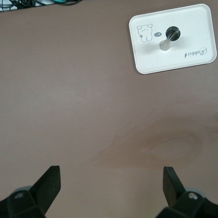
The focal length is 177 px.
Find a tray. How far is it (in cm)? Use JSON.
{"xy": [189, 23], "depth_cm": 66.1}
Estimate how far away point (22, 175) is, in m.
0.706
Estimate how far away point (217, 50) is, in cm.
66.6
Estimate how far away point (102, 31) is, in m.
0.670
